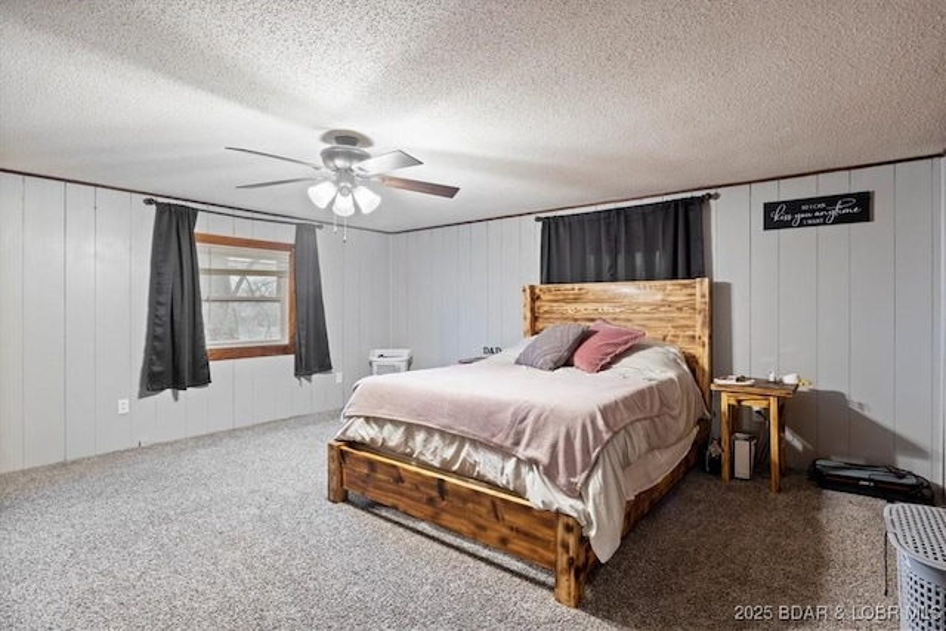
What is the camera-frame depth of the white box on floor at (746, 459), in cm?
334.8
